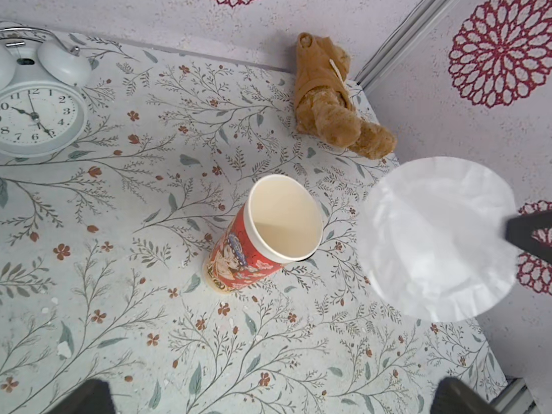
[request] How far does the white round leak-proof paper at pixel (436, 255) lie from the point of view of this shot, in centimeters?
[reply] Close to 23.8 centimeters.
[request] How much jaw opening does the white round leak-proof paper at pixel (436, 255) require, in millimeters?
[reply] Looks like 102 millimeters.
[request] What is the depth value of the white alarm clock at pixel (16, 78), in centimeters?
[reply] 31.4 centimeters from the camera.
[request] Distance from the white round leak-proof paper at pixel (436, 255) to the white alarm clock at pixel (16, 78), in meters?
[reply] I'd say 0.389 meters.
